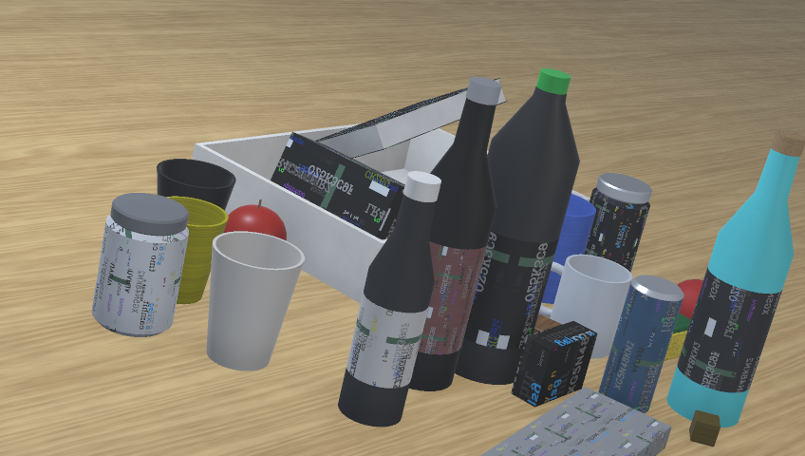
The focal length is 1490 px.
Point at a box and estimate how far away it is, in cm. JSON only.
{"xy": [553, 363], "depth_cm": 144.4}
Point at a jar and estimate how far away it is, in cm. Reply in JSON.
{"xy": [140, 264], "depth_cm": 137.2}
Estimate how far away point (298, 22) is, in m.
2.720
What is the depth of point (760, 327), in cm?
146.5
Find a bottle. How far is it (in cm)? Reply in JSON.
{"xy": [392, 313], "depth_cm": 130.4}
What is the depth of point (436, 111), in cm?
177.4
